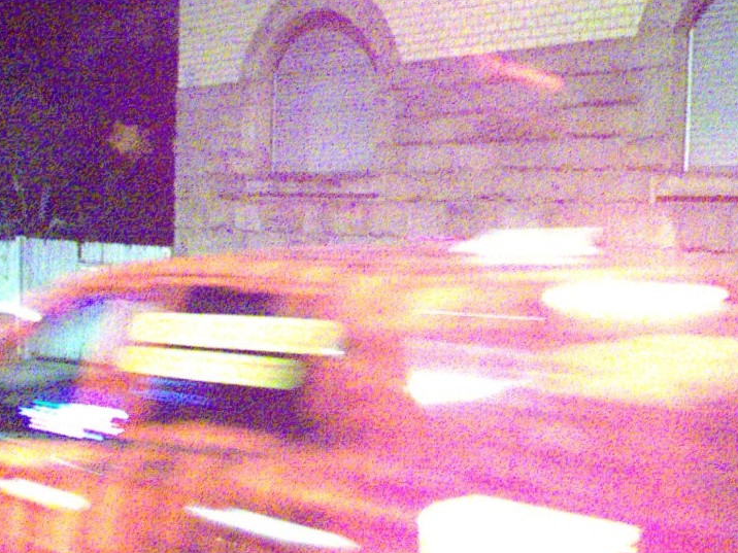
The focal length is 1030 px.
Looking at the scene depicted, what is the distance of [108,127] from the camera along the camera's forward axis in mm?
23409

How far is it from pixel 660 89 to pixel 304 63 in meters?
4.10

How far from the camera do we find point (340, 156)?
958cm

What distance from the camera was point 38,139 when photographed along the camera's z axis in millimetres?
18251

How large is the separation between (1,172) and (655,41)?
13.9 metres

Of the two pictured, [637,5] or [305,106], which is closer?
[637,5]

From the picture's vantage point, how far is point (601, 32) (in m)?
7.19

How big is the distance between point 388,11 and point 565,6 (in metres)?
1.90

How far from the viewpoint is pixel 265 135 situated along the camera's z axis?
1024 cm

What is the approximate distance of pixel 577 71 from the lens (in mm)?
7332

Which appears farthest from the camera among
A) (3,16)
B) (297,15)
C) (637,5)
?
(3,16)

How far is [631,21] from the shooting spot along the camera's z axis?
700cm

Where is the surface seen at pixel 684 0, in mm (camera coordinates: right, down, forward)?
(2135, -1804, 6697)

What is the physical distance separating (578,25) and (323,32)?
313 centimetres

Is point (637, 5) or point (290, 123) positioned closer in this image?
point (637, 5)

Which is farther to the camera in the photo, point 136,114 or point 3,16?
point 3,16

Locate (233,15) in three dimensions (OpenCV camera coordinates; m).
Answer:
(-1.34, -2.55, 10.44)

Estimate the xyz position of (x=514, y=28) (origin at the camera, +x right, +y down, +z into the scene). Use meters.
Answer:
(1.13, -1.85, 7.78)

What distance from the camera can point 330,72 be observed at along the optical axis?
9710mm

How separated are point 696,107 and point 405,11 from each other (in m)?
2.83

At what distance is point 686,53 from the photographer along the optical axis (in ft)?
22.4

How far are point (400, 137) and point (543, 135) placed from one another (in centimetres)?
151

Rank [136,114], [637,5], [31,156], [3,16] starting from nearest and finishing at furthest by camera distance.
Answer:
[637,5], [31,156], [136,114], [3,16]
